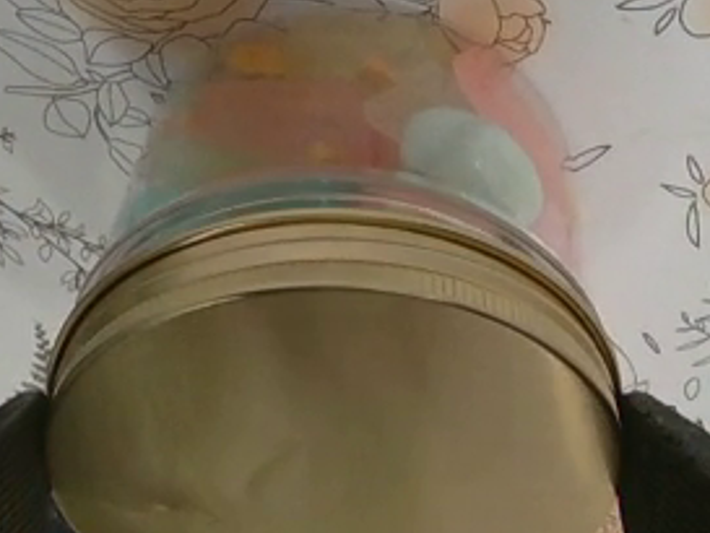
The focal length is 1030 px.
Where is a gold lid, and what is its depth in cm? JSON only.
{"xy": [331, 419], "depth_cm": 13.4}
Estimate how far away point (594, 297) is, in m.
0.212
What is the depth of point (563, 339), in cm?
12.4
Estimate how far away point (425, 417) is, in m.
0.132
